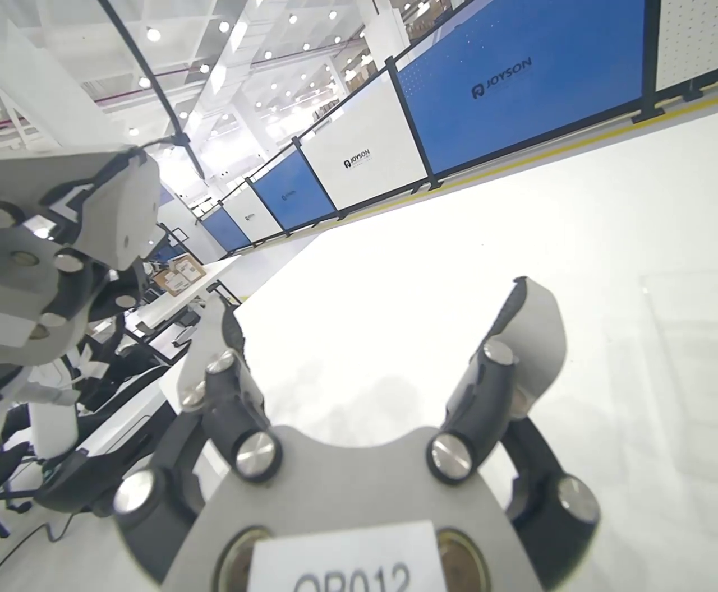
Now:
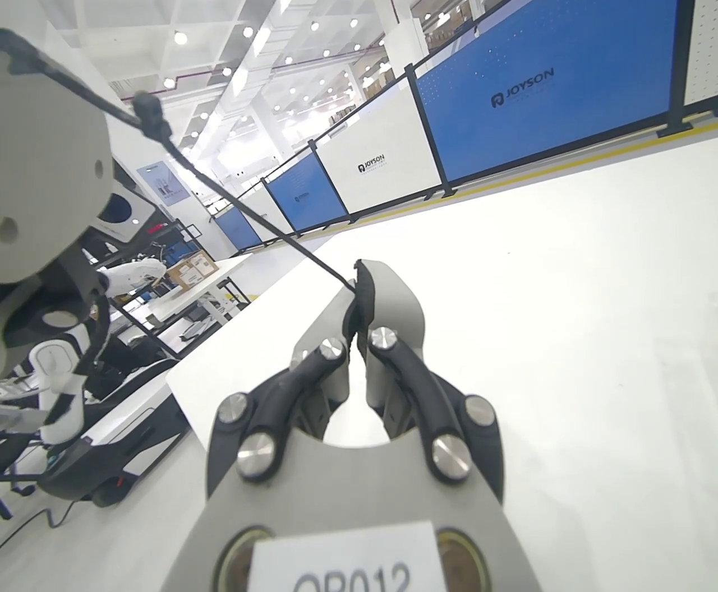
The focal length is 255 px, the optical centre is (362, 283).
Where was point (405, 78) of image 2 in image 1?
[386, 71]
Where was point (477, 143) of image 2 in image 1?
[460, 135]
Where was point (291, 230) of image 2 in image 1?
[280, 229]
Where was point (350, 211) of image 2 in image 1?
[338, 207]
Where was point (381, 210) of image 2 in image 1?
[369, 205]
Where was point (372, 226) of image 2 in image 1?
[361, 222]
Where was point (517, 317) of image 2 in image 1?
[493, 303]
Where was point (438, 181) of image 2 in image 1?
[424, 174]
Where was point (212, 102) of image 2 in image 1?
[191, 101]
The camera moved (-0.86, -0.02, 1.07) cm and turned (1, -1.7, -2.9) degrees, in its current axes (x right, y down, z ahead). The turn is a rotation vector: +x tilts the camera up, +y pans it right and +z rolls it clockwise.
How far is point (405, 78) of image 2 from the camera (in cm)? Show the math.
Match in image 1: (386, 71)
Lens distortion: small
Without the rotation = (386, 71) rotated by (-1, 1.7, 2.9) degrees = (404, 79)
Parallax in x = 404 - 405 = -1 px, too small to triangulate
Estimated depth ≈ 212.1 cm
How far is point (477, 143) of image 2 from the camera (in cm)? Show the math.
Match in image 1: (460, 135)
Lens distortion: small
Without the rotation = (460, 135) rotated by (-1, 1.7, 2.9) degrees = (475, 144)
Parallax in x = 475 - 477 = -2 px, too small to triangulate
Estimated depth ≈ 218.4 cm
